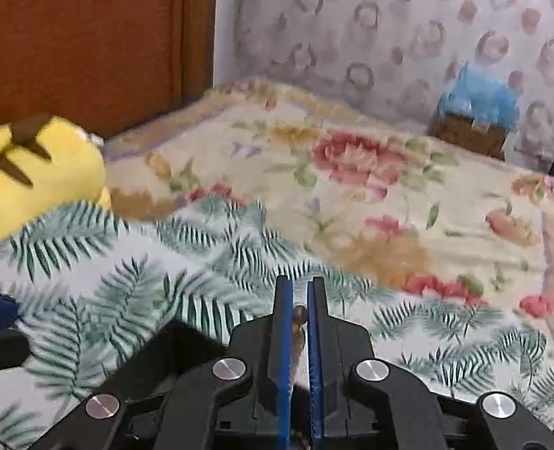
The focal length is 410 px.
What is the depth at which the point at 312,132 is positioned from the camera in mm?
1229

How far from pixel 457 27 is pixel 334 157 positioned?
3.638 feet

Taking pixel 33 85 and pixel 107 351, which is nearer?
pixel 107 351

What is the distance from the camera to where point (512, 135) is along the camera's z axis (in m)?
1.719

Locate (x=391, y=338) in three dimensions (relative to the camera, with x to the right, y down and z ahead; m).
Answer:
(0.181, 0.186, 0.618)

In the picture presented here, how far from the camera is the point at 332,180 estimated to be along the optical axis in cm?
103.4

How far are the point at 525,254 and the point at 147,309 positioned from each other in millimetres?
861

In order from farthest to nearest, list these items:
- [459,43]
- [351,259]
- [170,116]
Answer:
[459,43]
[170,116]
[351,259]

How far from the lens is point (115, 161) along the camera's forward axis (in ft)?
2.926

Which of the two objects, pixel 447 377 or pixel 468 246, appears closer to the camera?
pixel 447 377

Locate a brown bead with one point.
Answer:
(300, 313)

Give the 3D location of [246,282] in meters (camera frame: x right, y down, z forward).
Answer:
(-0.051, 0.096, 0.672)

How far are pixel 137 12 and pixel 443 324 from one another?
111.4cm

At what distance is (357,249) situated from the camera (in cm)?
82.2

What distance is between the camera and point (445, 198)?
3.327ft

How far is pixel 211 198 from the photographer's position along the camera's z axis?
90.9cm

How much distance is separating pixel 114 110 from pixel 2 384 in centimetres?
100.4

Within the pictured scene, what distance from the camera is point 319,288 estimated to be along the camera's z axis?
114 millimetres
